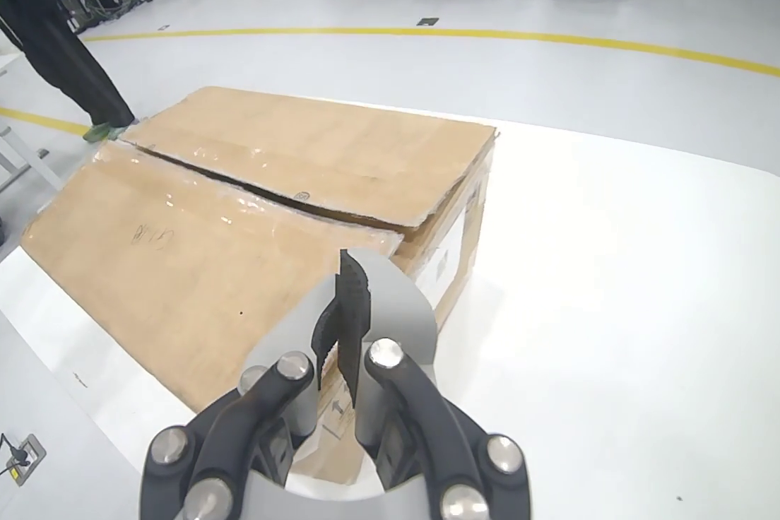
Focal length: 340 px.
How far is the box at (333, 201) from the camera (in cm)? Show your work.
Physical span ≈ 29.5 cm
Edges: (72, 296), (492, 144)
Span in the image = √((492 − 72)² + (296 − 144)²) = 447 px
Depth = focal length × physical span / span in the image = 340 × 29.5 / 447 = 22.4 cm
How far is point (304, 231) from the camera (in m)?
0.204
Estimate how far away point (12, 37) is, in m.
1.541
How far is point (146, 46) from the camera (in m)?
3.032
